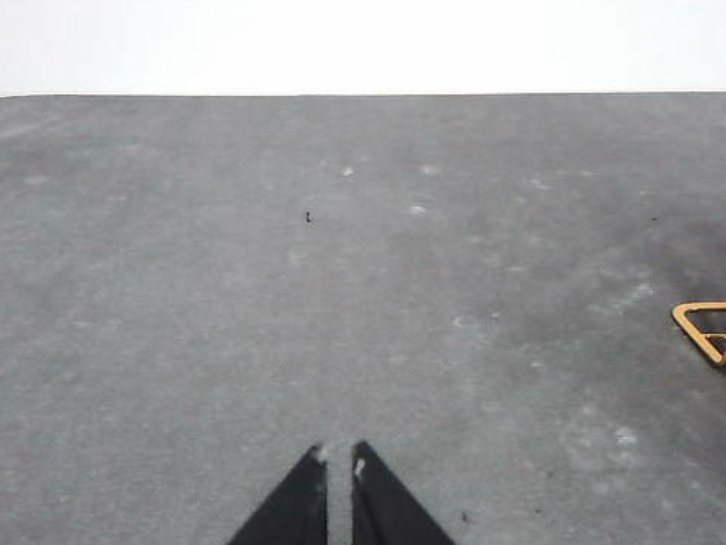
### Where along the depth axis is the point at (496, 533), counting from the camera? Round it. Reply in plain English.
From the viewpoint of this photo, the point at (496, 533) is 25 cm away.

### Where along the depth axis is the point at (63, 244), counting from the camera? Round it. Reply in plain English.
From the viewpoint of this photo, the point at (63, 244) is 43 cm away.

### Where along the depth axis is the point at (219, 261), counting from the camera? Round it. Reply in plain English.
From the viewpoint of this photo, the point at (219, 261) is 41 cm away.

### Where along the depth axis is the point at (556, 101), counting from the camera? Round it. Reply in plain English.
From the viewpoint of this photo, the point at (556, 101) is 69 cm away.

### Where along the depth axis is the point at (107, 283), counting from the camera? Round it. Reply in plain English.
From the viewpoint of this photo, the point at (107, 283) is 39 cm away.

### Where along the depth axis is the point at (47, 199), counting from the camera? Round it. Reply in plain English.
From the viewpoint of this photo, the point at (47, 199) is 49 cm away.

